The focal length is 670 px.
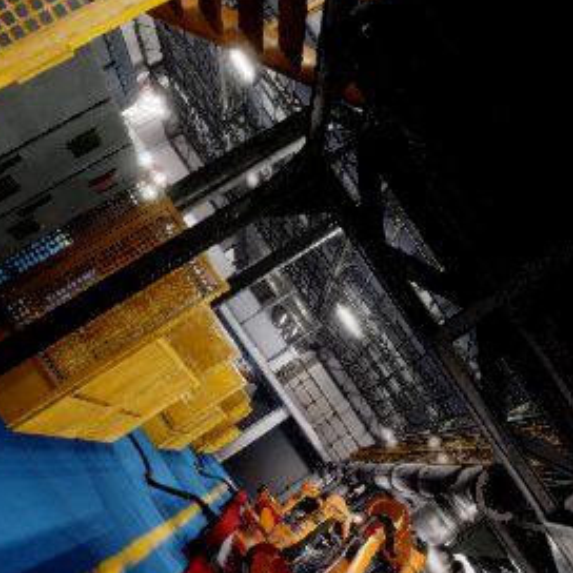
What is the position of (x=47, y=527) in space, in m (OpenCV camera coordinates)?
(-1.79, 1.85, 5.14)

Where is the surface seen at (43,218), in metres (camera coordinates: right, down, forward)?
(-1.97, -0.50, 6.10)

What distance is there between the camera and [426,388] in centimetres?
2866

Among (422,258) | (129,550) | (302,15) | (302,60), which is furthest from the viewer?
(422,258)

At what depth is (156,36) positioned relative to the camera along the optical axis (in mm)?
36475

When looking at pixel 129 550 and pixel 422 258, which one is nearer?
pixel 129 550

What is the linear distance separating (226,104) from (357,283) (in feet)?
27.6

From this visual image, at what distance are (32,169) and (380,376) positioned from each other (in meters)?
30.5

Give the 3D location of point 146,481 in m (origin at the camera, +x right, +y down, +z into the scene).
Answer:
(-2.09, 3.00, 10.21)

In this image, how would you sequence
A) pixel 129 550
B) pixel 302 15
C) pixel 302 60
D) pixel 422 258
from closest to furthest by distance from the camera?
pixel 302 15, pixel 302 60, pixel 129 550, pixel 422 258

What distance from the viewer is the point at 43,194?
580cm

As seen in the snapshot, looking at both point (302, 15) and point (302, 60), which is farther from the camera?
point (302, 60)

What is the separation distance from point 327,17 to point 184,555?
7.22m

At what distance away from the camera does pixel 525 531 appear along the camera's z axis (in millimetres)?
7594

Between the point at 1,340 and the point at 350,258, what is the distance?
21.5 metres

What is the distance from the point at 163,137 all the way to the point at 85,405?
39711 millimetres

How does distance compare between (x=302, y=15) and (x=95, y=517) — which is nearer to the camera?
(x=302, y=15)

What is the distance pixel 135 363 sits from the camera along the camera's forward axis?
22.0 feet

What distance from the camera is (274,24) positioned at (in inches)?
256

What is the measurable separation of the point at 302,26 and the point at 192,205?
272 inches

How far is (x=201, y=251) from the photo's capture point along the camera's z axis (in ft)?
20.4

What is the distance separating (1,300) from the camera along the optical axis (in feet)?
20.6

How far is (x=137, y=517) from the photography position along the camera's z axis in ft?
26.5
